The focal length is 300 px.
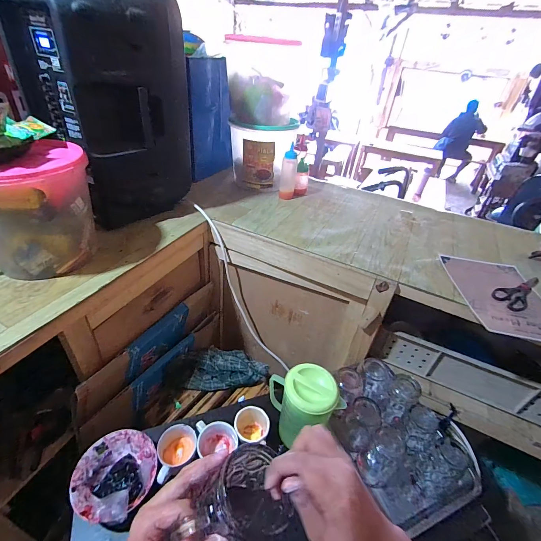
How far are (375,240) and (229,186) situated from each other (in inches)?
23.10

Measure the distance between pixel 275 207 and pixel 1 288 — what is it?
30.74 inches

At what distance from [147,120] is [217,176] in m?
0.48

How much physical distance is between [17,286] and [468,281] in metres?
1.07

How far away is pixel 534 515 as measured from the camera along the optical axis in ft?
3.88

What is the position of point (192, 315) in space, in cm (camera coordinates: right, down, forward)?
(-26.5, 14.7, 99.3)

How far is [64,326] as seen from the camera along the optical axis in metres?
0.60

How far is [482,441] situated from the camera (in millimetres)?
1342

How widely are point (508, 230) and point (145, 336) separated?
1.22 metres

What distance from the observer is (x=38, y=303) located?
58.8cm

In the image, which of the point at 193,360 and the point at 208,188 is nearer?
the point at 193,360

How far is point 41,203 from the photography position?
0.56 m

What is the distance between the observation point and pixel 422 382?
3.117 feet

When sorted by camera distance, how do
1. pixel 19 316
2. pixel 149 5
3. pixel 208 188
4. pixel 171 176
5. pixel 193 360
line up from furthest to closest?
pixel 208 188 → pixel 193 360 → pixel 171 176 → pixel 149 5 → pixel 19 316

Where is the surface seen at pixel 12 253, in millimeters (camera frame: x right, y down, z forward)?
(-543, -37, 599)

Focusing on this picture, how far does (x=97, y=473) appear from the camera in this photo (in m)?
0.62

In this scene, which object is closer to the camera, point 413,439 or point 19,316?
point 19,316

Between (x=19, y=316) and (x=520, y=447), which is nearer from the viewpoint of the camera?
(x=19, y=316)

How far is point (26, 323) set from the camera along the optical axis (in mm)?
548

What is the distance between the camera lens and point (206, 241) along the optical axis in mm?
967

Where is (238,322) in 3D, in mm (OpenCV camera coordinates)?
(-130, 205, 1180)

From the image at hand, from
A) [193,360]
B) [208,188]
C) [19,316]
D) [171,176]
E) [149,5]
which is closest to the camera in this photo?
[19,316]

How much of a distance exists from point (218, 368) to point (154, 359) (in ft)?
0.67
